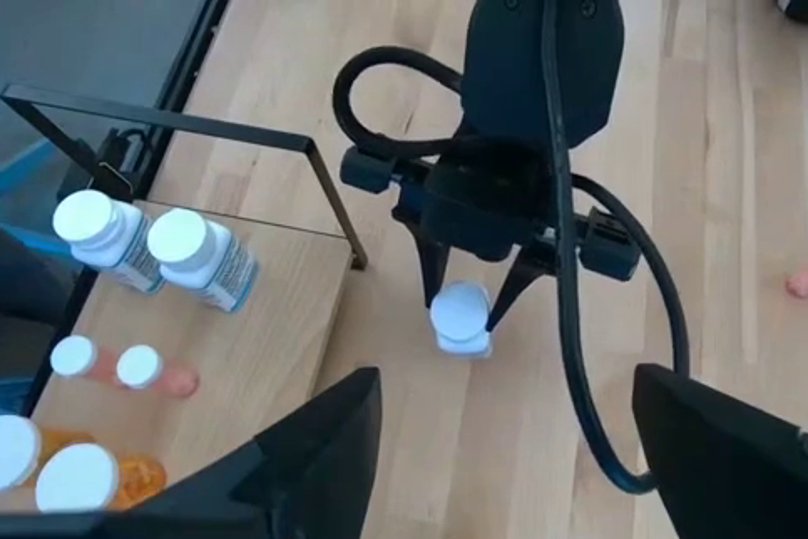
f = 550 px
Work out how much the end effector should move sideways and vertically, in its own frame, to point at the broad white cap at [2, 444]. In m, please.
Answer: Left 0.293 metres, then down 0.145 metres.
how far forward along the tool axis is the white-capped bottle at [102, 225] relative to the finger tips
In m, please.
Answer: Roughly 0.258 metres.
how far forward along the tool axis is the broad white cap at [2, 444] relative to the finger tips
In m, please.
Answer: Roughly 0.181 metres.
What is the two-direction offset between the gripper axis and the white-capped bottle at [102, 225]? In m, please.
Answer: Left 0.251 metres, then down 0.025 metres.
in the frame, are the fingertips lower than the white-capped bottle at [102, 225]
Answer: Yes.
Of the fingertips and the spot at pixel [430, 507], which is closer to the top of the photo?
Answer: The fingertips.
